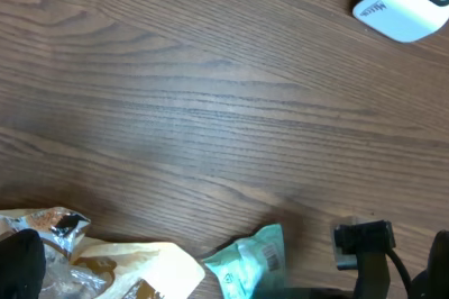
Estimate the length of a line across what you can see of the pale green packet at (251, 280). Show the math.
Real size ≈ 7.0 cm
Edges: (223, 294), (285, 264)
Apparent size = √((285 − 223)² + (294 − 264)²) = 69 px
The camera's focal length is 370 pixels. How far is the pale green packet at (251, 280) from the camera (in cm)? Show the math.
Depth = focal length × real size ÷ apparent size = 370 × 7.0 ÷ 69 = 37.5 cm
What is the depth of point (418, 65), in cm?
45.1
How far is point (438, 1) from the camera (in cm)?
37.7
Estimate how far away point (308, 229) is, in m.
0.403
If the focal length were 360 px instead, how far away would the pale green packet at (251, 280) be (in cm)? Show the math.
Depth = focal length × real size ÷ apparent size = 360 × 7.0 ÷ 69 = 36.5 cm
